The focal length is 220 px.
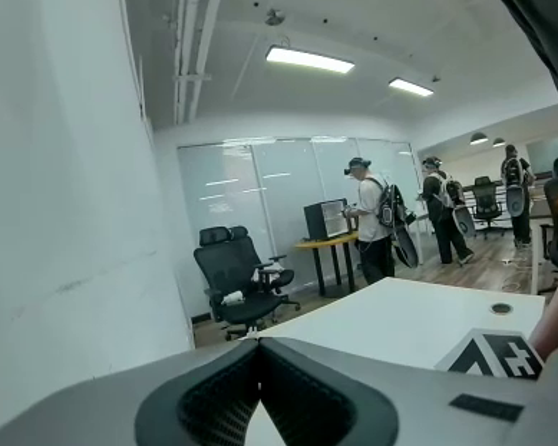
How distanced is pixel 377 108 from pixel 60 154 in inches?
215.76

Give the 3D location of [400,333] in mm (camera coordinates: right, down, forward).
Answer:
(320, 277, 487)

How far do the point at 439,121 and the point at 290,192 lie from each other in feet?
13.706

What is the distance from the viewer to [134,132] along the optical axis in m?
0.961

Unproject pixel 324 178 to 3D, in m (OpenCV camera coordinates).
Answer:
(0.792, -0.765, 3.692)

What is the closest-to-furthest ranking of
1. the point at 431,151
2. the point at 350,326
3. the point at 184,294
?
the point at 350,326, the point at 184,294, the point at 431,151

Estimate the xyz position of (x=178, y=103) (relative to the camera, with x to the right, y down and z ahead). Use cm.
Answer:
(-115.2, -143.6, 222.9)

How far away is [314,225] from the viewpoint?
288.8cm

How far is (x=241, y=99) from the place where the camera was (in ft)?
10.121

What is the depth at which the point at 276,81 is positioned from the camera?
3152 mm

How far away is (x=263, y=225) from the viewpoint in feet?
10.465

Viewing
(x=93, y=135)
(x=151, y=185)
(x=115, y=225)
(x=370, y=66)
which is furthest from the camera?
(x=370, y=66)

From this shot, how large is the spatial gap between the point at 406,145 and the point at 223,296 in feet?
17.727

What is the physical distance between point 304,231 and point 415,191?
3.363m

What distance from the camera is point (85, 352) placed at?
0.177 m

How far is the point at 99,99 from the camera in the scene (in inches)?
16.47

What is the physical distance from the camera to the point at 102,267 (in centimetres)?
31.5

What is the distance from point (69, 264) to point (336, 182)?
3.894 m

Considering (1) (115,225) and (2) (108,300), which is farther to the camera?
(1) (115,225)

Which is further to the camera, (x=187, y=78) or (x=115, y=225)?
(x=187, y=78)

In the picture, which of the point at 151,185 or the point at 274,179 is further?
the point at 274,179

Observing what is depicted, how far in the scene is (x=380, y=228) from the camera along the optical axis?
93.05 inches

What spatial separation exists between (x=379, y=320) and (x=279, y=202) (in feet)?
9.246
